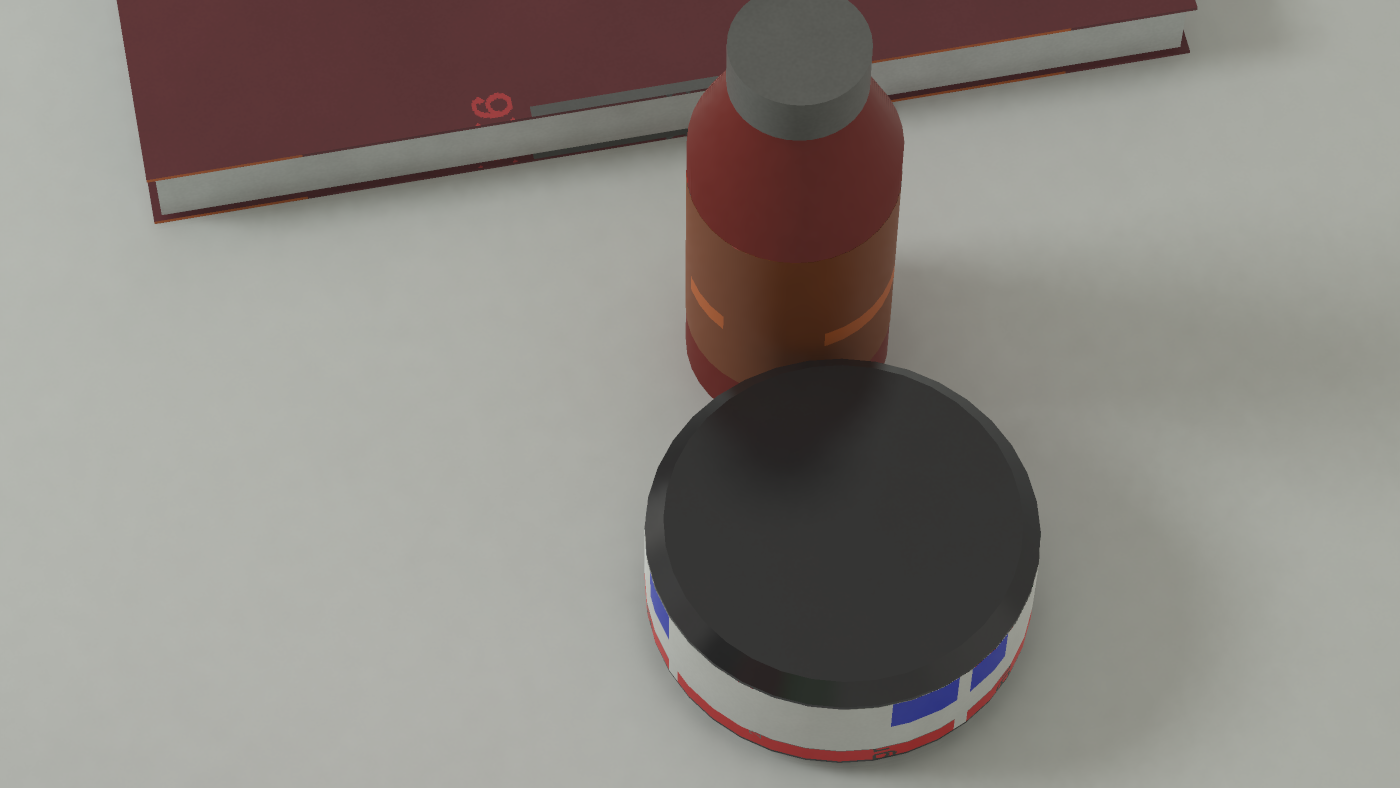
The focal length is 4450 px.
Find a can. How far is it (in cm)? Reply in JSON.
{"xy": [840, 560], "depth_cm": 94.7}
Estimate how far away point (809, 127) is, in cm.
91.3
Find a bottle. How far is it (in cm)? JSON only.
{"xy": [791, 197], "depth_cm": 92.7}
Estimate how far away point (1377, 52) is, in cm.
105.6
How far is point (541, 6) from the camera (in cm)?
103.8
